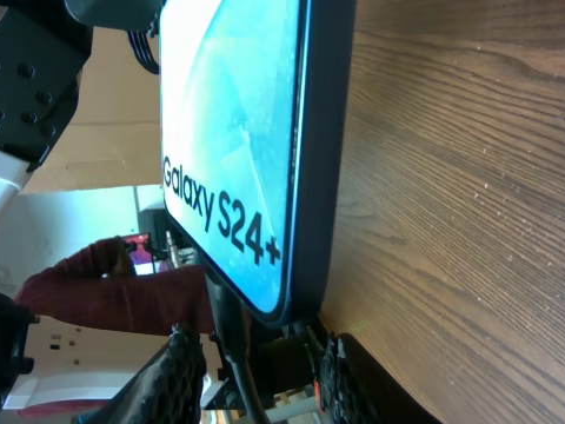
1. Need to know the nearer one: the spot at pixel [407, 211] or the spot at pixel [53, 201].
The spot at pixel [407, 211].
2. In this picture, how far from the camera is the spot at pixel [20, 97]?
180 mm.
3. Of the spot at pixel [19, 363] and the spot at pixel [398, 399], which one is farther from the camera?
The spot at pixel [19, 363].
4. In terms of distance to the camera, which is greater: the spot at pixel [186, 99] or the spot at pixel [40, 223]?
The spot at pixel [40, 223].
